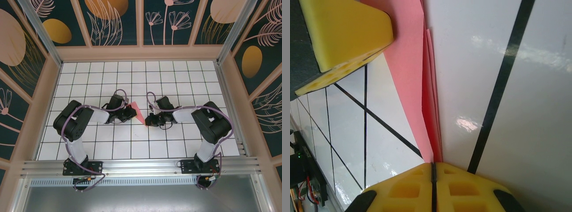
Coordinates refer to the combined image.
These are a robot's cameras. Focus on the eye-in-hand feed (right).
**Looking at the image, how far left or right of the fingertips is the paper @ column 409, row 66? Report lengths in meters.**
left: 0.014 m

**How much higher or lower than the tool line is the paper @ column 409, row 66, as seen by the wrist camera?
[1] up: 0.050 m
[2] down: 0.050 m**
1

